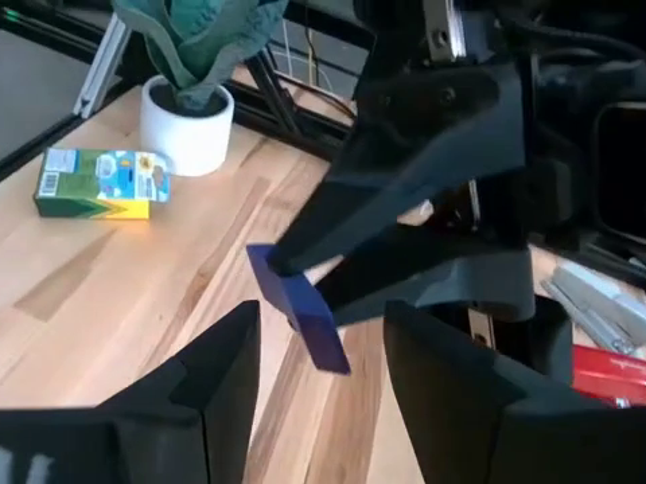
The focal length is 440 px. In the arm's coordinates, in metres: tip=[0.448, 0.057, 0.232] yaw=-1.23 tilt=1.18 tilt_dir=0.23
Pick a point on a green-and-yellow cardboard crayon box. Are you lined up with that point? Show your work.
Green-and-yellow cardboard crayon box: at (100, 183)
Going straight down, the gripper lands at: (329, 316)
Error right in the picture ≈ -0.140 m
Error up in the picture ≈ 0.262 m
Picture right, in the arm's axes = (cos(yaw), sin(yaw)) = (cos(-1.23), sin(-1.23)) = (0.334, -0.942)
Picture up, in the arm's axes = (-sin(yaw), cos(yaw)) = (0.942, 0.334)
Move = error right × picture right + error up × picture up = -0.140 × (0.334, -0.942) + 0.262 × (0.942, 0.334) = (0.200, 0.219) m
New position = tip + move = (0.448, 0.057) + (0.200, 0.219) = (0.648, 0.276) m
Distance to move = √(0.200² + 0.219²) = 0.297 m
Lined up (within 0.02 m)? 0.297 ≥ 0.02, so no
